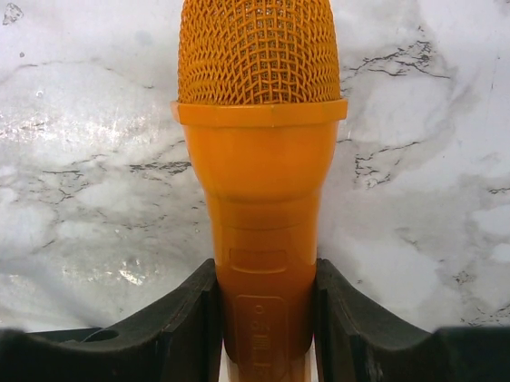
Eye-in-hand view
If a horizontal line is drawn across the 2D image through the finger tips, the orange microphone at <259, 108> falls above it.
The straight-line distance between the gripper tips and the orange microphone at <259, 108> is 3.1 inches.
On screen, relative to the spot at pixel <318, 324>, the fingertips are higher.
